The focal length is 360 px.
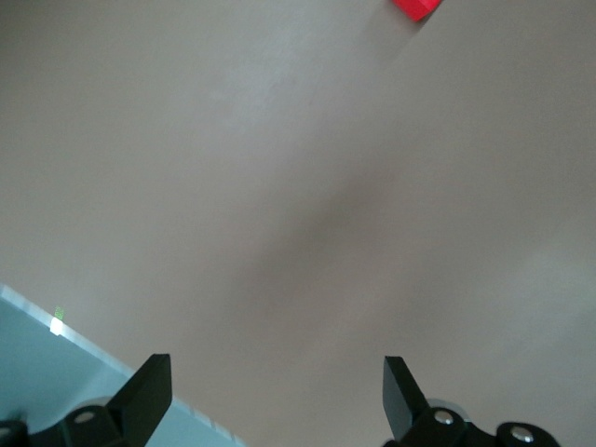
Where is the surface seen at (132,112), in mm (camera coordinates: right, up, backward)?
(-200, 137, -425)

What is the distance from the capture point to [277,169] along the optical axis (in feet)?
1.489

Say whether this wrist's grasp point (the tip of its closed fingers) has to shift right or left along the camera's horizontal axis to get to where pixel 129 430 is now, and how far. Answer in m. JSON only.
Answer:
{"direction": "left", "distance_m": 0.045}

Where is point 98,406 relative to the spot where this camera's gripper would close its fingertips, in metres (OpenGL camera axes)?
(-0.052, 0.007, 0.053)

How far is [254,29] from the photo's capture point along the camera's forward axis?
1.346ft

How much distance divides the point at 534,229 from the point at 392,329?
0.241 metres

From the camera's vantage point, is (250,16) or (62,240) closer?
(250,16)

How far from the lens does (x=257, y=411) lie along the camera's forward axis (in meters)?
0.546

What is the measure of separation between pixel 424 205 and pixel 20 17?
51.7 centimetres

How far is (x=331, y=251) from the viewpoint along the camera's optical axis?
487 mm

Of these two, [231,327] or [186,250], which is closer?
[186,250]

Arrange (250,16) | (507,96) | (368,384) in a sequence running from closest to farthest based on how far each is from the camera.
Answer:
1. (250,16)
2. (507,96)
3. (368,384)

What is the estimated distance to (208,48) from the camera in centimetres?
41.3

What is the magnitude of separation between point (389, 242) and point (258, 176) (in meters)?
0.196

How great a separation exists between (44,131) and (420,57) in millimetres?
457

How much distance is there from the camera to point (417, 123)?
0.450 meters

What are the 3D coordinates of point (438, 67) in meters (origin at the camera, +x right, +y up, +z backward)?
(0.166, 0.194, -0.434)

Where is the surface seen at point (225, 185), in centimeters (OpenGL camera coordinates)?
(-9.5, 5.3, -45.5)

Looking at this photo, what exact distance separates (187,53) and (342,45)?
0.179m

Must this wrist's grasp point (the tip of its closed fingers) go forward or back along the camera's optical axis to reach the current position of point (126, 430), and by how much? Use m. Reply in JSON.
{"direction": "back", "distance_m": 0.052}

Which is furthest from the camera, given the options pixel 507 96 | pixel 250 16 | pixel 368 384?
pixel 368 384

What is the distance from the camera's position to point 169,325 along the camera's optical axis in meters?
0.500

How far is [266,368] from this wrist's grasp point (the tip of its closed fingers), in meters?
0.393

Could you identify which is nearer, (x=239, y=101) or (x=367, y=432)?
(x=239, y=101)

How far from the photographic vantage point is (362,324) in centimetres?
51.9

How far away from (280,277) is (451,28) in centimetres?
37.2

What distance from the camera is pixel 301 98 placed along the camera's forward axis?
0.433 m
